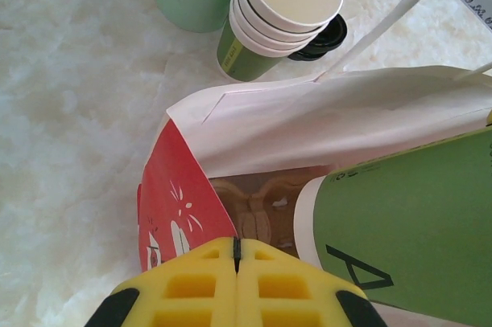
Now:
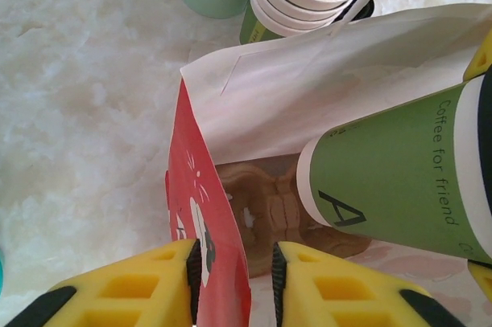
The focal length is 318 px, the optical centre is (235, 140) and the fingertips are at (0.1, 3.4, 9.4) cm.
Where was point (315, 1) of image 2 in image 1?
[292, 24]
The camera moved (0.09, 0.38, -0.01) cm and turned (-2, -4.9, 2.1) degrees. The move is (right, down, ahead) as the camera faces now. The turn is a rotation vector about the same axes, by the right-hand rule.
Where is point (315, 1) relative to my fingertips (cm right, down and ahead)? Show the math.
Match in image 1: (292, 24)
Lens distortion: small
With the camera's turn undone = (292, 24) rotated by (2, 4.9, -2.1) degrees = (317, 6)
Disparity in y = 6 − 1 = 5 px, too small to triangulate
Estimated depth ≈ 24.0 cm
Right of the camera ≈ 6.1 cm
Down from the camera ≈ -10.7 cm
Offset = (right, down, depth) − fingertips = (6.1, -10.7, 24.0) − (0.1, 3.4, 9.4) = (6.0, -14.1, 14.6) cm
Between the fingers? no
